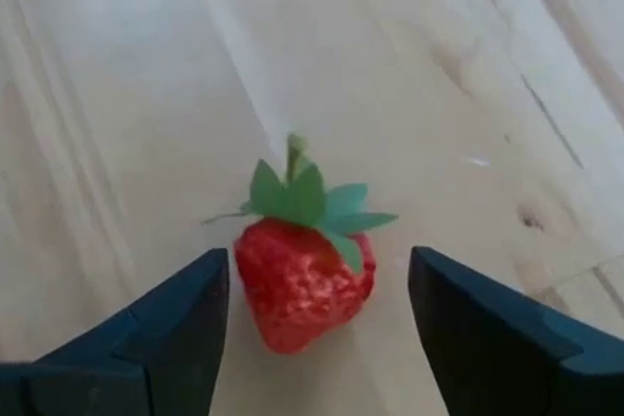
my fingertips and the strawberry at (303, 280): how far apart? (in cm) 1.2 centimeters
